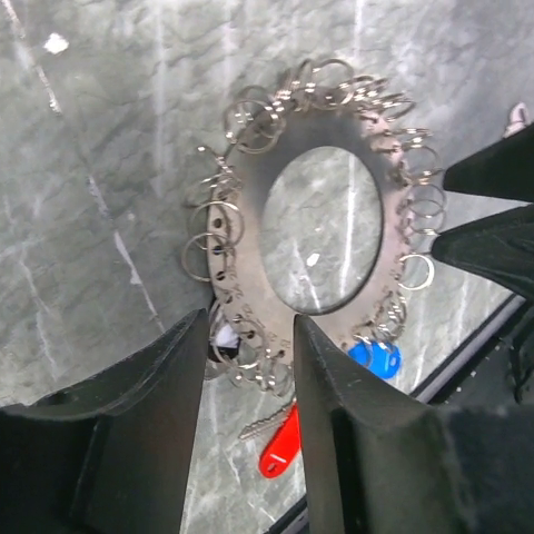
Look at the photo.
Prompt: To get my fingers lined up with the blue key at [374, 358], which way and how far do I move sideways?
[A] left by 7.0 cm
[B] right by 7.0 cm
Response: B

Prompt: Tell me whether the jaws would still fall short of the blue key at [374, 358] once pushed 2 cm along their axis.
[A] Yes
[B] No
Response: A

